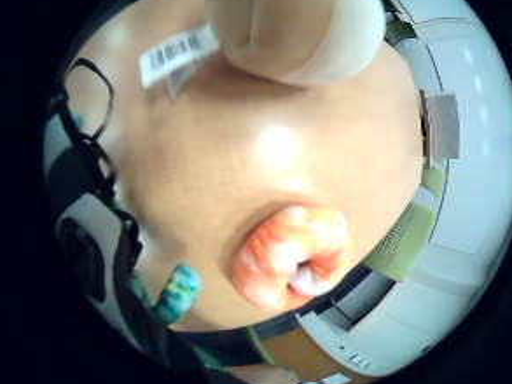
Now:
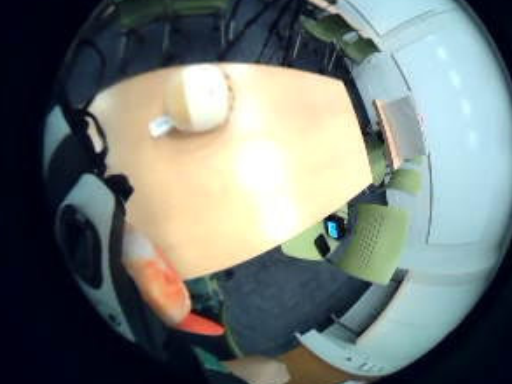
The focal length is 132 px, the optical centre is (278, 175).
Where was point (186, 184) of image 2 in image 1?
[235, 231]
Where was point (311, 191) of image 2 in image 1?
[397, 202]
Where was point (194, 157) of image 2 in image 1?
[256, 158]
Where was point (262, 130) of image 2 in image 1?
[372, 106]
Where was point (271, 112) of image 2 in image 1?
[375, 80]
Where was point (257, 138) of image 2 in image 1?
[368, 121]
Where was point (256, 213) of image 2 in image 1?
[350, 249]
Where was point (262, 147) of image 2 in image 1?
[373, 138]
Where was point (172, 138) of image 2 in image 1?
[180, 99]
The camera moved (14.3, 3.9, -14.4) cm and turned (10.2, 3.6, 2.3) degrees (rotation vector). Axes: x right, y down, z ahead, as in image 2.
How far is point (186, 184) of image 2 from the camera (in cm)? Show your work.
In image 1: (235, 231)
Lens distortion: too large to triangulate
Depth ≈ 22.0 cm
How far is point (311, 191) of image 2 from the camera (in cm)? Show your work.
In image 1: (397, 202)
Lens distortion: too large to triangulate
Depth ≈ 35.4 cm
